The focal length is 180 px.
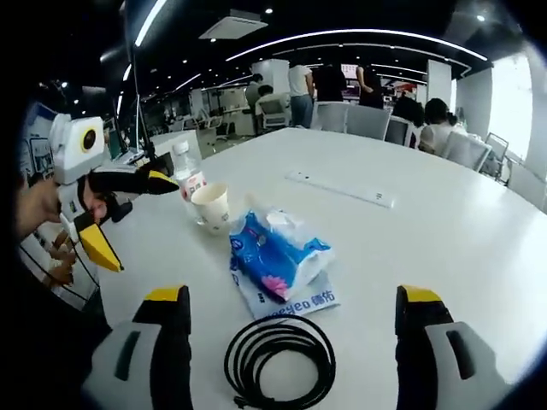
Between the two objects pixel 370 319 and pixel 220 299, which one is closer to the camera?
pixel 370 319

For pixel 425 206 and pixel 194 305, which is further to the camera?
pixel 425 206

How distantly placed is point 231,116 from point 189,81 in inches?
77.55

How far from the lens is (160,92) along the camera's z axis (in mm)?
3218

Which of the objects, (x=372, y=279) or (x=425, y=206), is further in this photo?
(x=425, y=206)

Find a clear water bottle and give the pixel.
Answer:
[188, 178]

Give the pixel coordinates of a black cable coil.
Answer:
(278,360)

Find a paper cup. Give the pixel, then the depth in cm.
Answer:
(210,207), 29.2 cm

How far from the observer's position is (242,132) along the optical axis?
3953mm

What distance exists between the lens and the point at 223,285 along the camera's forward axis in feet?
0.80

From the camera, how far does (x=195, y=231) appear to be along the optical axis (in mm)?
349

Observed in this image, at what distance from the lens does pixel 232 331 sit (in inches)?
7.25

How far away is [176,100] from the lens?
357.9cm

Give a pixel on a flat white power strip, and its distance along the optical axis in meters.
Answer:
[343,189], 0.441 meters

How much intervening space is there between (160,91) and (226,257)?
5.54 metres

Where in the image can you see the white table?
(444, 248)

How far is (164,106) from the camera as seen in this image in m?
3.43

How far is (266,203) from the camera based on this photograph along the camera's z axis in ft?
1.35

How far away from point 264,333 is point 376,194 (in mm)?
390

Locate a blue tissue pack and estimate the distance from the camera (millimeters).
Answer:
(278, 254), 220 millimeters

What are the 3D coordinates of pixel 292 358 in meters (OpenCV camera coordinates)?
(0.005, 0.171, 0.154)

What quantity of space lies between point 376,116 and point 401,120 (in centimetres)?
24.7

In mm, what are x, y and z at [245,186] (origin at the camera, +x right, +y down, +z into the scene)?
(-116, -62, 486)
